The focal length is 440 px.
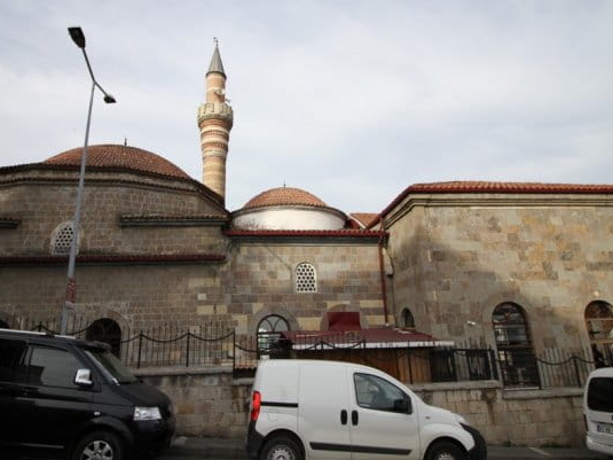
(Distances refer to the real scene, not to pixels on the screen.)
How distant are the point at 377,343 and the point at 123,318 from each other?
7.29 meters

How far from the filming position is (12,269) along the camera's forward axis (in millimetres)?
12429

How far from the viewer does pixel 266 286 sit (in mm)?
13564

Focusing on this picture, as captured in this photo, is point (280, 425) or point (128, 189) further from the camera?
point (128, 189)

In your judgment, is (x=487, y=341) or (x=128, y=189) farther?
(x=128, y=189)

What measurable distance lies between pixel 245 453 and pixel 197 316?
5631mm

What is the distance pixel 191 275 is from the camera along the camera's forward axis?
13009mm

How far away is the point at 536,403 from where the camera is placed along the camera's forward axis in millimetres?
9415

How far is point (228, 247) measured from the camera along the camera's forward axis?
13671 millimetres

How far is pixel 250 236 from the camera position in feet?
45.5

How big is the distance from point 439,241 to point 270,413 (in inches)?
312

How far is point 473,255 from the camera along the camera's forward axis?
12.7 m

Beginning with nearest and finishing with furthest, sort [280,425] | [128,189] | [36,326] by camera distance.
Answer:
[280,425] → [36,326] → [128,189]

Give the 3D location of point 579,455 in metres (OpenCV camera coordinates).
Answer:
(4.93, 4.09, 8.55)

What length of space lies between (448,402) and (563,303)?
19.4 ft

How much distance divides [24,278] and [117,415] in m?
8.94

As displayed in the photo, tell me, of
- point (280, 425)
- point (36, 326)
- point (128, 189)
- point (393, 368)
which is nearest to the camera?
point (280, 425)

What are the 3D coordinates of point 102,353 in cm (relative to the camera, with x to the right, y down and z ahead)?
(-312, 188, 656)

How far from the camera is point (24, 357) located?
5.79 m

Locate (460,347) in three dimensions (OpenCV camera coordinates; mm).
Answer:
(3902, 2984, 11715)

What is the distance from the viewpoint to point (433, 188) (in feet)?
42.1

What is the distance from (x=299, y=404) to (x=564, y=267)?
10107 mm

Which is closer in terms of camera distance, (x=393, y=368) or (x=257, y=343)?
(x=393, y=368)
